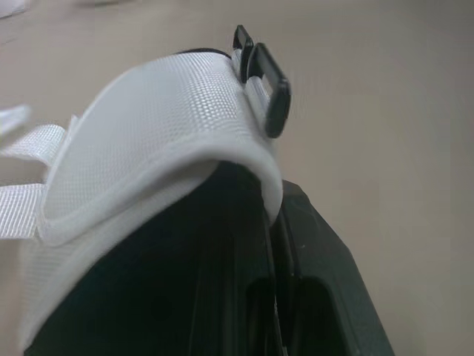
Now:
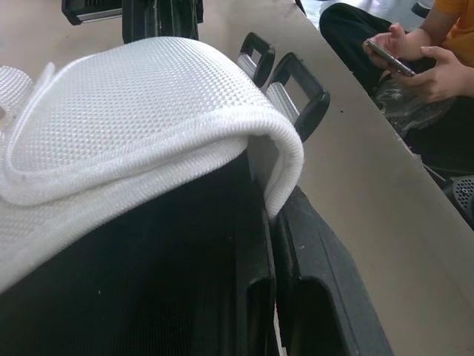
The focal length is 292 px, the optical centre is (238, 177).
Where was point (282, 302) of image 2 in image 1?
on the gripper
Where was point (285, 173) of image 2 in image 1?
moved
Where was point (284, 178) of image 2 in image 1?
moved
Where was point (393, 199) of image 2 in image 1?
out of view
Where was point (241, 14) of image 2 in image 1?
out of view
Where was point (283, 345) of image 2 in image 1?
on the gripper
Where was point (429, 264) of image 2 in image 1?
out of view
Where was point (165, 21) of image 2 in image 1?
out of view
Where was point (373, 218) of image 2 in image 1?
out of view
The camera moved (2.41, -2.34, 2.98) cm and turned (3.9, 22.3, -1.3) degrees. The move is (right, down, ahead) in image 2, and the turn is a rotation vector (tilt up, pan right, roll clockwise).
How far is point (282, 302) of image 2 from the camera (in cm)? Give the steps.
Same point in image 1: it moves with the camera, so can't triangulate
Depth ≈ 6.0 cm
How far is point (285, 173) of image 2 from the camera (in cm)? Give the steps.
Same point in image 1: it moved, so can't triangulate
Depth ≈ 6.9 cm
